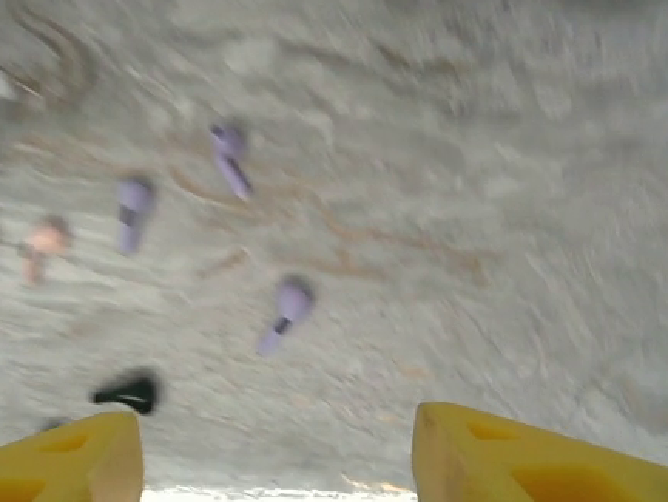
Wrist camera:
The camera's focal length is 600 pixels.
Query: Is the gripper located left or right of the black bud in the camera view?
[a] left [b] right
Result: [b] right
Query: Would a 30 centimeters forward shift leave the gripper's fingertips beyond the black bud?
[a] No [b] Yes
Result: [b] Yes
